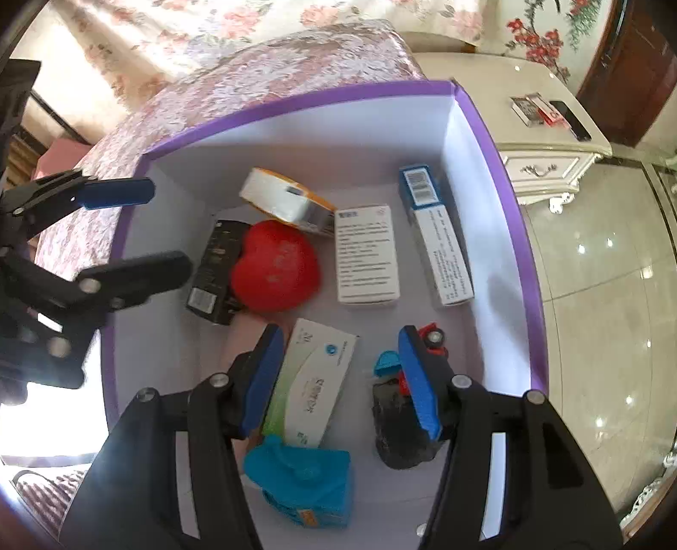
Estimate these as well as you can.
From the camera, the cream bedside cabinet at 547,139 is more distant than the red toy car at 434,340 by 10.7 inches.
By my estimate, the purple-rimmed white box at 295,105 is 6.3 inches from the camera.
The camera is separated from the red heart at 274,272 by 7.8 inches.
